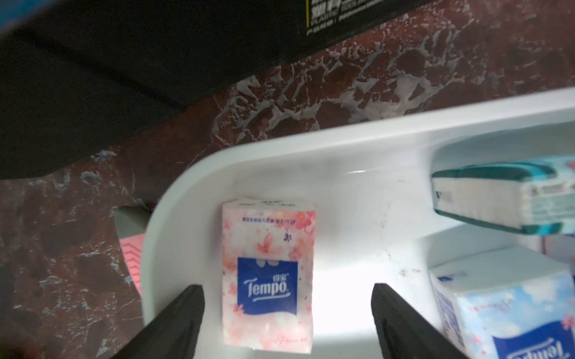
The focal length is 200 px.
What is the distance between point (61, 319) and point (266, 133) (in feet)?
0.716

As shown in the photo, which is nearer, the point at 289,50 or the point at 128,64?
the point at 128,64

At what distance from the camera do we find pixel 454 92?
12.4cm

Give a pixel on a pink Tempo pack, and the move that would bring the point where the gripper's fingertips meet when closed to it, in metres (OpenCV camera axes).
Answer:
(268, 279), offset (-0.010, 0.000, 0.012)

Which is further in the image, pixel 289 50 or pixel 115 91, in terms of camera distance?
pixel 289 50

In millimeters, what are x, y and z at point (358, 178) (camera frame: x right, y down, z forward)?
(45, 0, 127)

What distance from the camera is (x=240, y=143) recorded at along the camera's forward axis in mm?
139

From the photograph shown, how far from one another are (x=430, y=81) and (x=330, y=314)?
0.154m

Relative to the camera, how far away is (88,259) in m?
0.157

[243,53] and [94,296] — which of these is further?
[94,296]

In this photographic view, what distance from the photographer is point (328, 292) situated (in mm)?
134

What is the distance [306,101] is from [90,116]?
0.117 m

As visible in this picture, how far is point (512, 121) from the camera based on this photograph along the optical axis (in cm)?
6.7

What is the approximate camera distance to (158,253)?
7.9 centimetres

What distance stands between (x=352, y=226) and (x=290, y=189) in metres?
0.045

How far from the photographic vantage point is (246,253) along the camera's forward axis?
0.357 feet

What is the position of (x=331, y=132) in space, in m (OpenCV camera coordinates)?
(0.015, -0.015, 0.069)

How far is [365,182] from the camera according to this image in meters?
0.126
